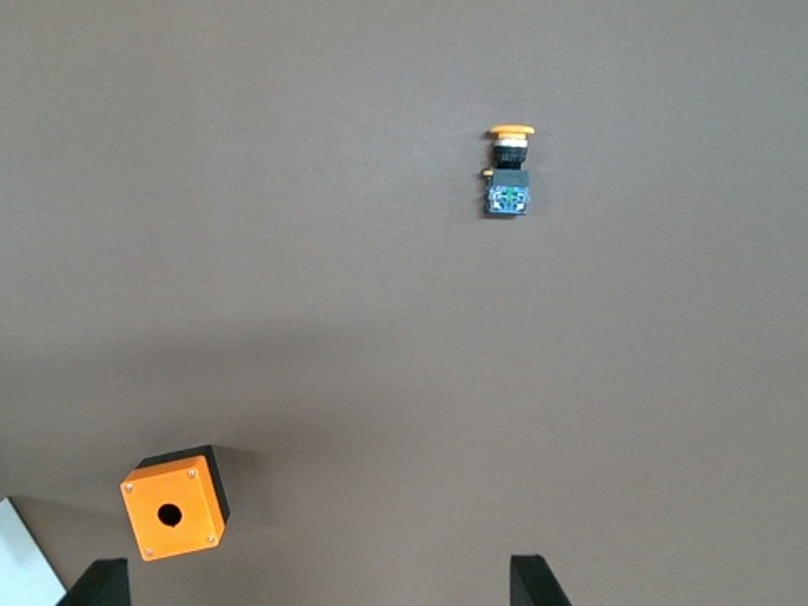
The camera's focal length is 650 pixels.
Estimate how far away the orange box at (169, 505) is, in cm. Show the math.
Actual size ≈ 8.5 cm
Endpoints: (129, 515), (223, 492)
Apparent size = √((223 − 129)² + (515 − 492)²) = 97 px
Distance = focal length × actual size ÷ apparent size = 650 × 8.5 ÷ 97 = 57.0 cm
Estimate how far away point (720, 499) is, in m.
0.647
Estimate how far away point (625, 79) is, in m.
0.580
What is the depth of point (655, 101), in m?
0.583
